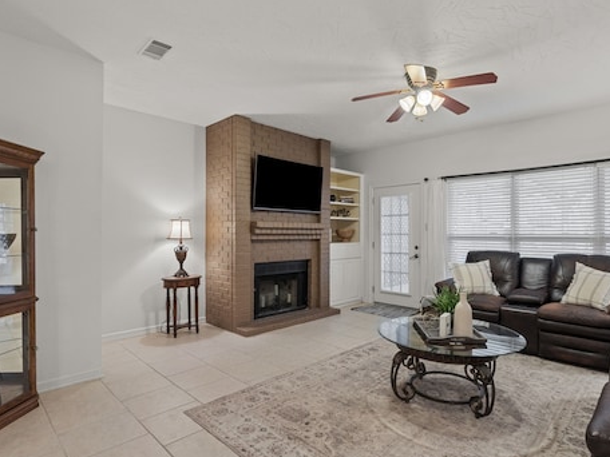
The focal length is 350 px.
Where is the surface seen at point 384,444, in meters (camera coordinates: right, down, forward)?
(0.47, 1.26, 1.98)

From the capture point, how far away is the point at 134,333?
442 centimetres

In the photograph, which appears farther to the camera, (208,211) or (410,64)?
(208,211)

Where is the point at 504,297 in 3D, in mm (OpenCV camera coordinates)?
(2364, 814, 3929)

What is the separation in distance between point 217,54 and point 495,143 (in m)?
3.75

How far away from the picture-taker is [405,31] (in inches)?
99.6

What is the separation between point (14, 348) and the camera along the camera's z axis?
2643 mm

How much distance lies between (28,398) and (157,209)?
8.08 ft

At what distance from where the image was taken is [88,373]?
309cm

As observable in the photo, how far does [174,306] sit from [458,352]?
329 cm

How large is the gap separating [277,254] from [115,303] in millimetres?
2013

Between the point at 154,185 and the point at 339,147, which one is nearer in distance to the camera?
the point at 154,185

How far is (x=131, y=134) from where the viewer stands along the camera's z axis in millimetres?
4449

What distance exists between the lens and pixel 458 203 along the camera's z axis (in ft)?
16.9

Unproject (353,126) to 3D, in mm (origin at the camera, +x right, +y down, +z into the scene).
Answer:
(700, -1407, 4886)

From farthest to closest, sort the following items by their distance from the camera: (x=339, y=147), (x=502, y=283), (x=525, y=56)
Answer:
(x=339, y=147) → (x=502, y=283) → (x=525, y=56)

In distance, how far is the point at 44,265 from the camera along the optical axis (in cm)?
296

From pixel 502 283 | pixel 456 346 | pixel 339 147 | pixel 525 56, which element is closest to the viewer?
pixel 456 346

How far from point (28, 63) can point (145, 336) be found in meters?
2.95

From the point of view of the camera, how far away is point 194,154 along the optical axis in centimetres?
497

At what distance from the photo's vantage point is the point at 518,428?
6.77ft

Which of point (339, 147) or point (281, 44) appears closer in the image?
point (281, 44)

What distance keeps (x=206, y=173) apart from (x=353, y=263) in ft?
9.46
